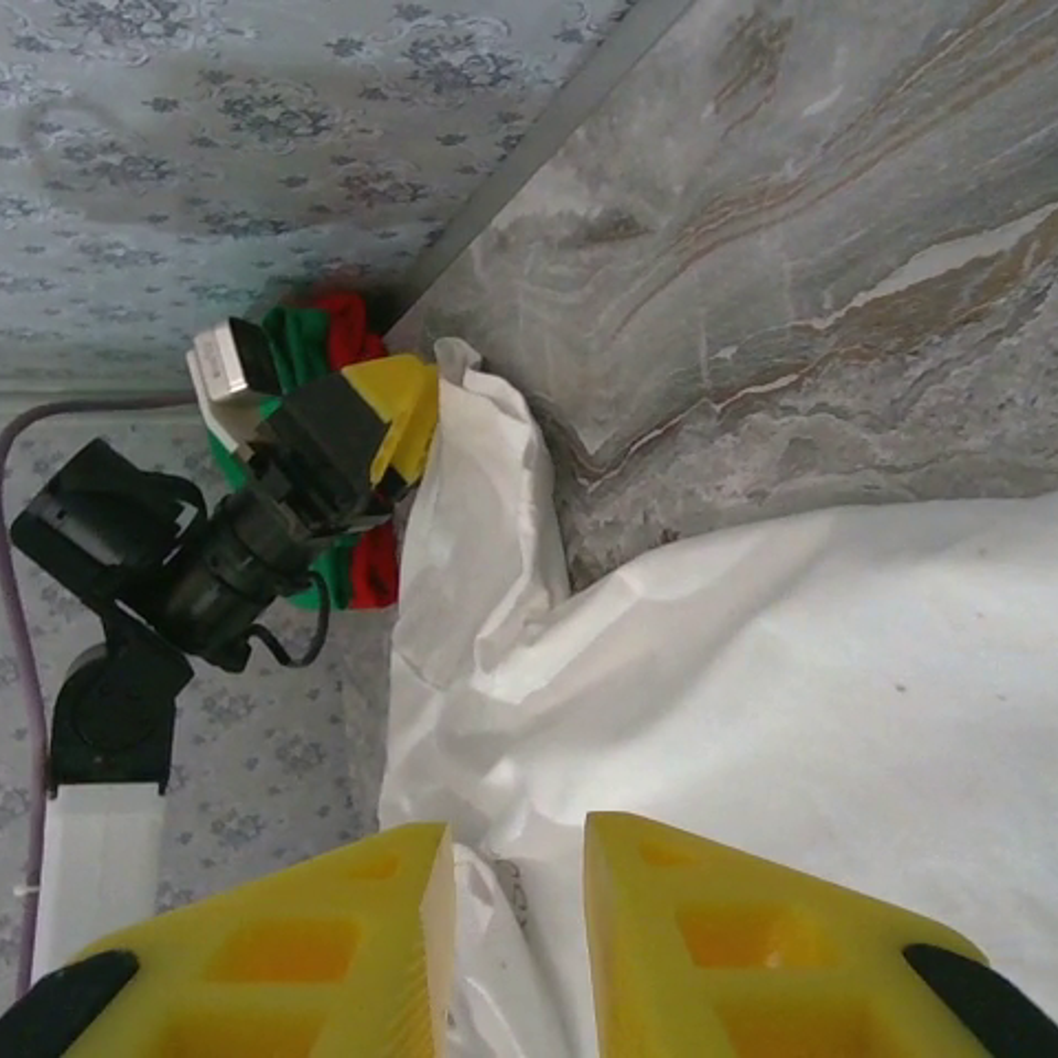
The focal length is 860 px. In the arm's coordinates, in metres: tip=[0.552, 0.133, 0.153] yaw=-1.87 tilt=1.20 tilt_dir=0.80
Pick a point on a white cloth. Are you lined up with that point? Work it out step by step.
White cloth: pixel (860, 706)
Going straight down, the gripper lands: right of the picture
Error right in the picture ~ -0.077 m
Error up in the picture ~ -0.011 m
Picture right, in the arm's axes = (cos(yaw), sin(yaw)) = (cos(-1.87), sin(-1.87)) = (-0.295, -0.956)
Picture up, in the arm's axes = (-sin(yaw), cos(yaw)) = (0.956, -0.295)
Move = error right * picture right + error up * picture up = -0.077 * (-0.295, -0.956) + (-0.011) * (0.956, -0.295) = (0.012, 0.077) m
New position = tip + move = (0.552, 0.133) + (0.012, 0.077) = (0.564, 0.210) m
Distance to move = sqrt(0.012**2 + 0.077**2) = 0.078 m
Lined up (within 0.02 m)? 0.078 >= 0.02, so no
